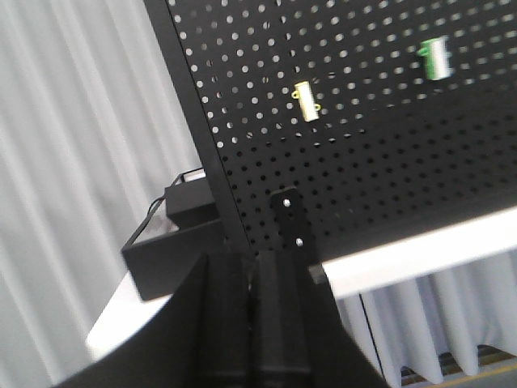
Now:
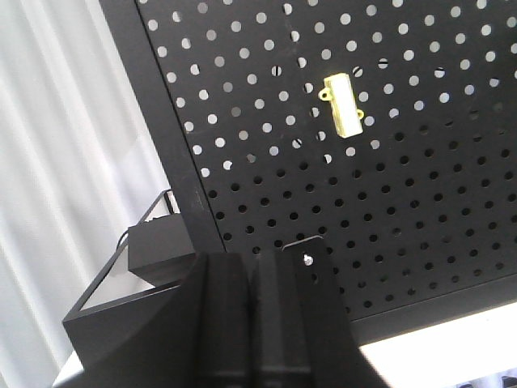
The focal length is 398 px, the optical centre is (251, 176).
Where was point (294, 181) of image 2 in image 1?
[277, 150]
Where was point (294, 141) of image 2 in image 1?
[277, 124]
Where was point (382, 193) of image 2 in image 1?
[334, 158]
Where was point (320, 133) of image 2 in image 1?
[293, 119]
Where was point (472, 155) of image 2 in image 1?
[391, 133]
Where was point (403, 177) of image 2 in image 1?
[347, 147]
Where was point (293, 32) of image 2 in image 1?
[275, 56]
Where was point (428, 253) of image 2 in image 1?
[366, 198]
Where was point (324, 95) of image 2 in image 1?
[295, 95]
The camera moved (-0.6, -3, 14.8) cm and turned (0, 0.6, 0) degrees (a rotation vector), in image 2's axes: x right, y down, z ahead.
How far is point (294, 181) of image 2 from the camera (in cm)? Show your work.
In image 1: (277, 150)
Lens distortion: small
With the camera's turn undone = (277, 150) rotated by (0, -0.6, 0) degrees = (273, 150)
Shift in y = 150 - 181 = -31 px
Pixels from centre = 150 - 176 = -26 px
Depth = (focal length · move down - pixels from centre · move ahead) / shift = (398 · (-3) - (-26) · 14.8) / (-31) = (-1194 - (-384.8)) / (-31) = -809.2 / (-31) = 26.1 cm
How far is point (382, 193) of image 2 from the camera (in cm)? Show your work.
In image 1: (334, 158)
Lens distortion: small
With the camera's turn undone = (334, 158) rotated by (0, -0.6, 0) degrees = (330, 158)
Shift in x = 330 - 382 = -52 px
Pixels from centre = 330 - 251 = 79 px
Depth = (focal length · move right - pixels from centre · move ahead) / shift = (398 · (-0.6) - 79 · 14.8) / (-52) = (-238.8 - 1169.2) / (-52) = -1408 / (-52) = 27.1 cm
